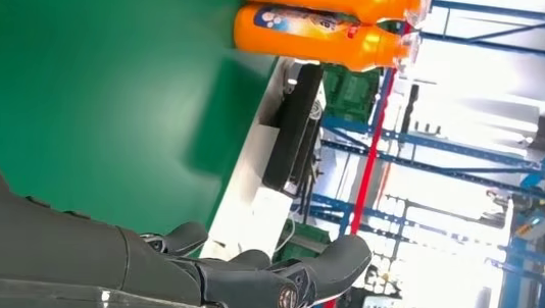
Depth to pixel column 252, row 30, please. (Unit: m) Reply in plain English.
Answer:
Relative to the camera, pixel column 252, row 30 sits at a depth of 0.693 m.
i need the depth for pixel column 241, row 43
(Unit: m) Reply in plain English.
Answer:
From the lens, pixel column 241, row 43 is about 0.716 m away.
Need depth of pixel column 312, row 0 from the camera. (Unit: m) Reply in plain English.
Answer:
Pixel column 312, row 0 appears at a camera distance of 0.664 m.
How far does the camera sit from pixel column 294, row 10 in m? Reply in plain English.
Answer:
The depth at pixel column 294, row 10 is 0.687 m.
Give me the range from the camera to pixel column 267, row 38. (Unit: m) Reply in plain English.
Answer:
In this image, the depth of pixel column 267, row 38 is roughly 0.689 m.
